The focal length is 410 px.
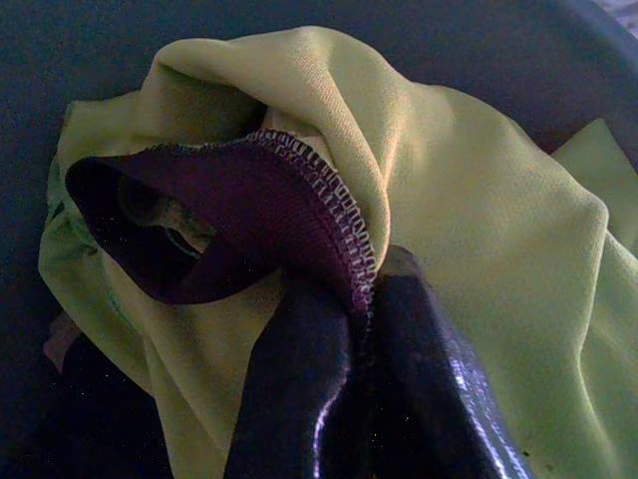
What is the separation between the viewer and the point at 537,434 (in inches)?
3.28

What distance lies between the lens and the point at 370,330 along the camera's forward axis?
66 mm

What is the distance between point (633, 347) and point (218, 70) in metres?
0.121

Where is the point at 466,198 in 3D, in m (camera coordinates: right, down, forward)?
(0.040, -0.012, 0.110)

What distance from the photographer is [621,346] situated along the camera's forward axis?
0.096 m

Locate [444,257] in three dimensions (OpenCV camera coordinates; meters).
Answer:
(0.031, 0.004, 0.101)

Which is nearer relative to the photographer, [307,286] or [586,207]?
[307,286]

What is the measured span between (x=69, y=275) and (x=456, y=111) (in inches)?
7.62

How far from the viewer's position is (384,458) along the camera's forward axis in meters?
0.064

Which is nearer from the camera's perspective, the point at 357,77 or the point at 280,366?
the point at 280,366

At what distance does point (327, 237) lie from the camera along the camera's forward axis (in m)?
0.066

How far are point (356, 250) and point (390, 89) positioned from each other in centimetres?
6.2

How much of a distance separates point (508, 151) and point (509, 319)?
0.056 meters

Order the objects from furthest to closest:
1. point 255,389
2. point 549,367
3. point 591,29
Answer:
1. point 591,29
2. point 549,367
3. point 255,389

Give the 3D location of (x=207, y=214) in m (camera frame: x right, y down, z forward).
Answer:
(-0.024, -0.006, 0.084)

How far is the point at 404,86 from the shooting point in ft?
0.386

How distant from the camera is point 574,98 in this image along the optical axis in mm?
181

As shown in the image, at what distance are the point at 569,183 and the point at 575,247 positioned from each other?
0.076 ft

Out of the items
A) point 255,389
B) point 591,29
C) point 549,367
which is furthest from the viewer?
point 591,29

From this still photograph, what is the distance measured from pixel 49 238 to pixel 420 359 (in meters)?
0.211

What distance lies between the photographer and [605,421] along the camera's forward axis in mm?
89

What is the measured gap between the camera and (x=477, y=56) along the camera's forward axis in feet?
0.645

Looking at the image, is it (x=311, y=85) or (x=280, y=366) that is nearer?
(x=280, y=366)
